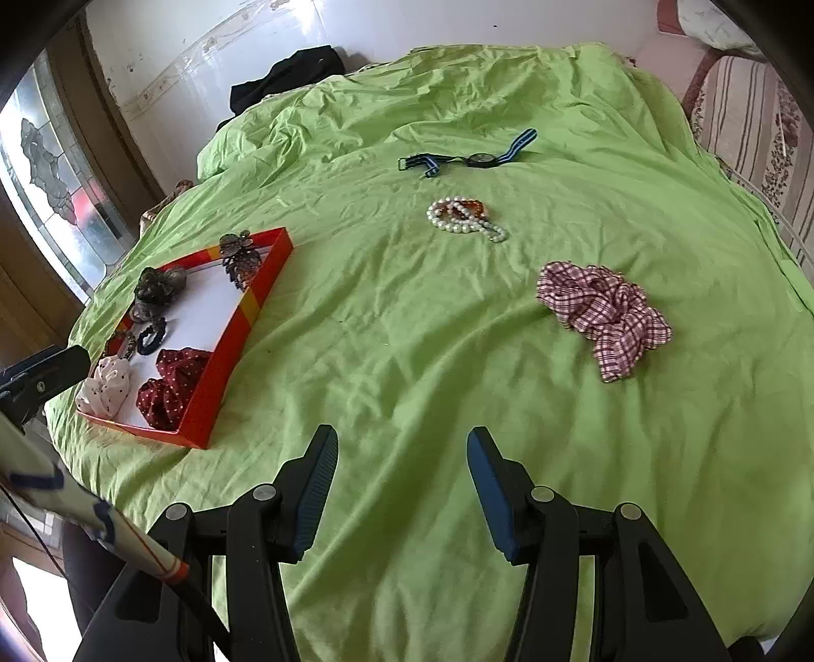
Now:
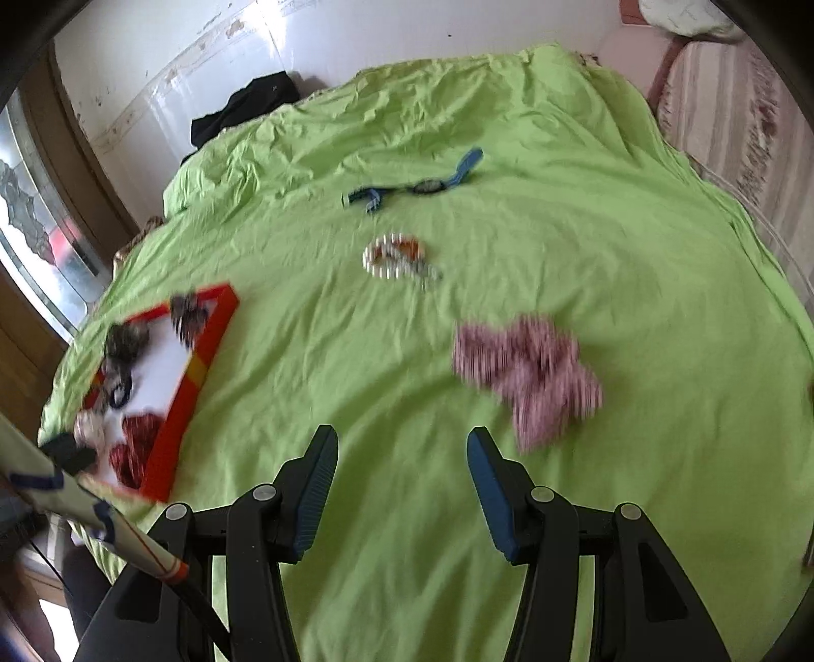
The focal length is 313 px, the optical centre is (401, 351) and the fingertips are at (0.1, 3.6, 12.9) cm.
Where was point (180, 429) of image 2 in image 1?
[229, 365]
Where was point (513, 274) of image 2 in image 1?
[574, 238]
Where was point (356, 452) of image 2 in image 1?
[446, 378]
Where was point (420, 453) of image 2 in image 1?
[511, 382]
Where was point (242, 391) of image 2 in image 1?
[302, 329]
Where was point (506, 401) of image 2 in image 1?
[589, 335]
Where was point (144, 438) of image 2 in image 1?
[187, 372]
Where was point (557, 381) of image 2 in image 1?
[634, 321]
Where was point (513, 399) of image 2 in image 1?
[594, 334]
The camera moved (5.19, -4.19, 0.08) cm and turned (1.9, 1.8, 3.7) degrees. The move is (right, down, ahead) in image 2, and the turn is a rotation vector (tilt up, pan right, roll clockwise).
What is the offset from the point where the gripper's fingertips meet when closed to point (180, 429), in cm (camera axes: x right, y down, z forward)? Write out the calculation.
In image 1: (229, 365)
Lens distortion: too large to triangulate
Estimated depth ~ 22.9 cm
Right of the camera ~ -20.4 cm
Down from the camera ~ 7.2 cm
From the fingertips = (right, down, depth) - fingertips = (-20.4, 7.2, 22.9) - (0.1, 3.6, 12.9) = (-20.5, 3.6, 10.0) cm
Between the fingers? no
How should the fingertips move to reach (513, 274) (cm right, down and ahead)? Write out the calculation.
In image 1: (574, 238)
Lens distortion: too large to triangulate
Estimated depth ~ 26.1 cm
Right of the camera ~ 9.9 cm
Down from the camera ~ -6.8 cm
From the fingertips = (right, down, depth) - fingertips = (9.9, -6.8, 26.1) - (0.1, 3.6, 12.9) = (9.8, -10.4, 13.2) cm
Between the fingers? no
